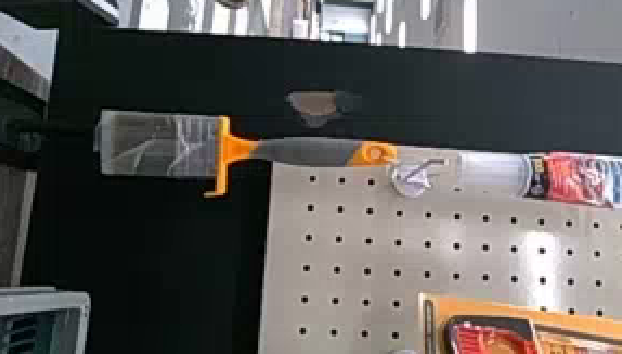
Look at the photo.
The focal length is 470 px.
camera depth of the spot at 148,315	47 centimetres.
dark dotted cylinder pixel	Dark dotted cylinder not visible.
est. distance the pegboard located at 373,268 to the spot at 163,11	198 centimetres.
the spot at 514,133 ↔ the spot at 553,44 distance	220 centimetres.
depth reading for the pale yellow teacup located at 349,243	No pale yellow teacup visible.
